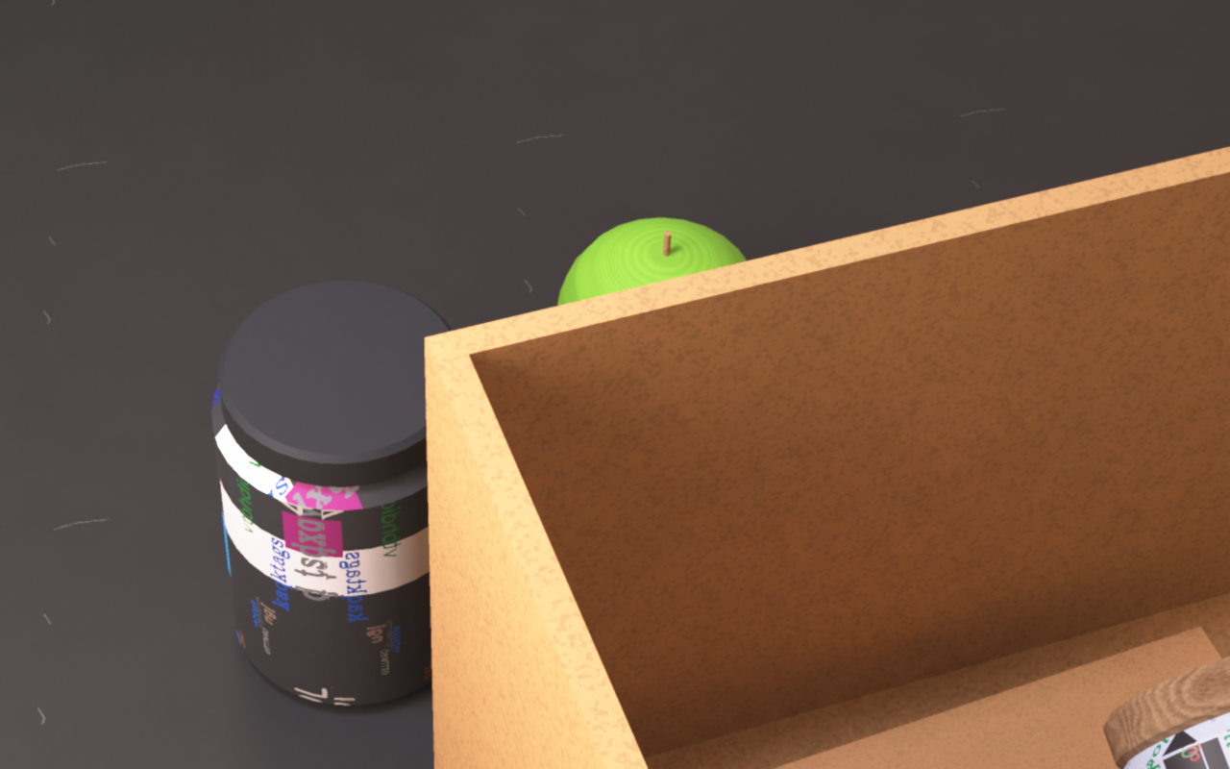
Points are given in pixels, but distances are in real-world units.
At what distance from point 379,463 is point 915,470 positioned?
162 millimetres

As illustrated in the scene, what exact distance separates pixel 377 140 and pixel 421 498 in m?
0.287

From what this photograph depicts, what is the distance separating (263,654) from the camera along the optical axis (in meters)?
0.921

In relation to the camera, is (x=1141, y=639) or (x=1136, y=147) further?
(x=1136, y=147)

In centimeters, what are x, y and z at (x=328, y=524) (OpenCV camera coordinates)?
(-8.7, 4.2, 85.3)

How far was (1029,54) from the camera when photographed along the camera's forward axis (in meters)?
1.158

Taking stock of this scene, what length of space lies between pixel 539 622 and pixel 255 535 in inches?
8.13

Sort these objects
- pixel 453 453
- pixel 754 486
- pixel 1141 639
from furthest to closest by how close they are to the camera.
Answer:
pixel 1141 639
pixel 754 486
pixel 453 453

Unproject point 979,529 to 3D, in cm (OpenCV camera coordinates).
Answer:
(11.5, 4.6, 88.7)

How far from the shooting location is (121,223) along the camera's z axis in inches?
42.33

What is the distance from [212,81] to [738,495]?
0.392 m

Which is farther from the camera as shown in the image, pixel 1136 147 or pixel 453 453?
pixel 1136 147

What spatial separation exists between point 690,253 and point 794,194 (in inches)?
5.13

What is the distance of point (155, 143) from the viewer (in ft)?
3.625

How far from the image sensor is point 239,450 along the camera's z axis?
2.812 ft

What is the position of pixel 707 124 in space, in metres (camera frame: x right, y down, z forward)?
(0.037, -0.104, 1.123)

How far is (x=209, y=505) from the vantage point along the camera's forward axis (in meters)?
0.985

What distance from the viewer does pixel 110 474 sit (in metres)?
0.993

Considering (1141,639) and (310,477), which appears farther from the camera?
(1141,639)

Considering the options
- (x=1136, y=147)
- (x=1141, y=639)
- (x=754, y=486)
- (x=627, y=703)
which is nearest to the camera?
(x=754, y=486)

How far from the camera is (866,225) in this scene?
108.9 centimetres

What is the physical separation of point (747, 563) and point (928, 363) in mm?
90

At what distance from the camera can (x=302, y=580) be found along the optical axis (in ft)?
2.875
